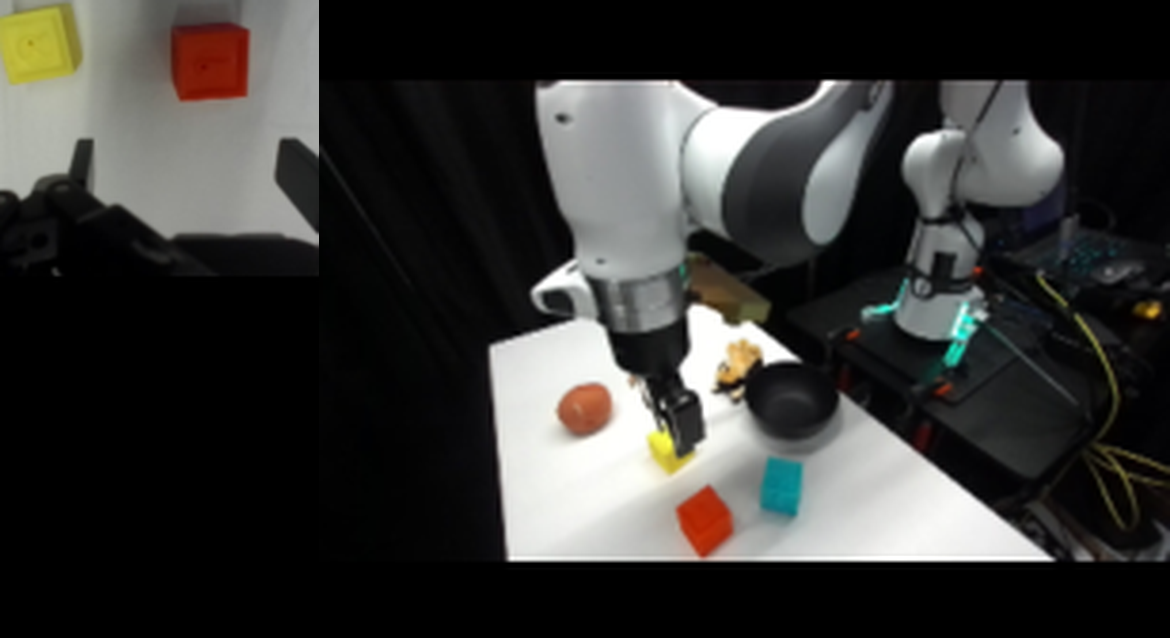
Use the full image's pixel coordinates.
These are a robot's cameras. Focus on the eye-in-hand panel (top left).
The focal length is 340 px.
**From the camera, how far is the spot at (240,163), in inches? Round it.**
15 in

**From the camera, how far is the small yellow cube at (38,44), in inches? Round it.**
10 in

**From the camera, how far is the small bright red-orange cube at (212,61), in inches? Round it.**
11 in

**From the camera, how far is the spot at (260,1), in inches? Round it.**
12 in

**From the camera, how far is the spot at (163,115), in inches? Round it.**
14 in

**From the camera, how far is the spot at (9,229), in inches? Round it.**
4 in

